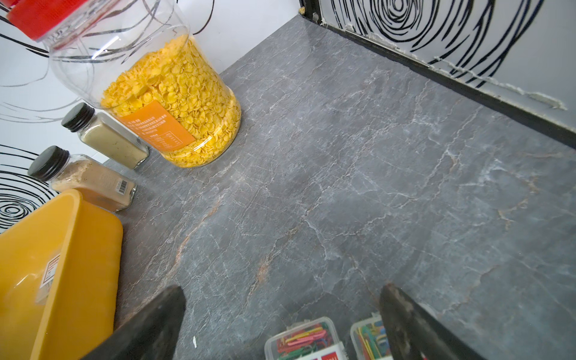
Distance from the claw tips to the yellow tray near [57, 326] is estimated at 21.4 cm.
